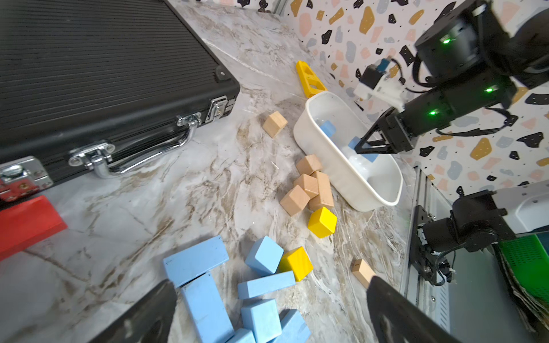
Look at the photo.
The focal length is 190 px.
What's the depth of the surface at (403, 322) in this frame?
Somewhere near 7.0cm.

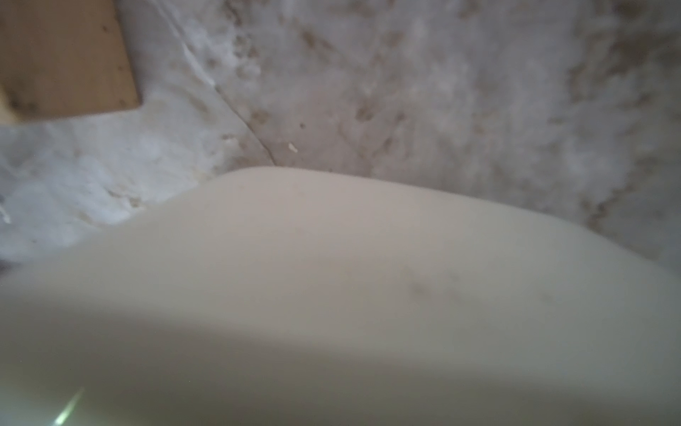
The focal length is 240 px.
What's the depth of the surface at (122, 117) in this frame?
Somewhere near 7.1cm.

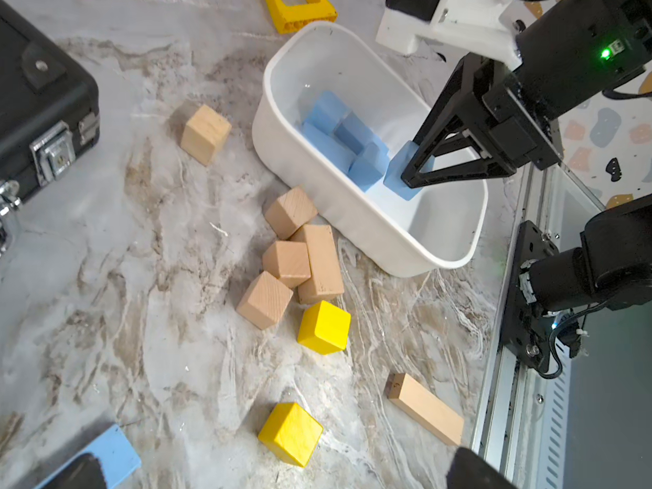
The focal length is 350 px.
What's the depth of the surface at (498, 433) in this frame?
Somewhere near 38.1cm.

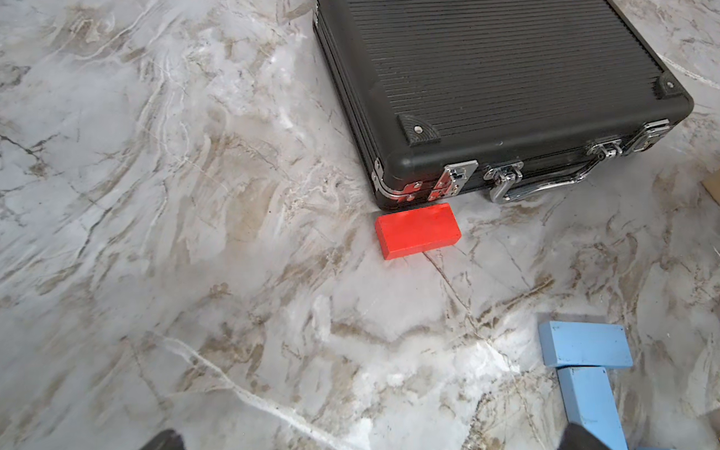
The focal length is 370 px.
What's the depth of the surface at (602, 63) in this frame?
Somewhere near 32.6cm.

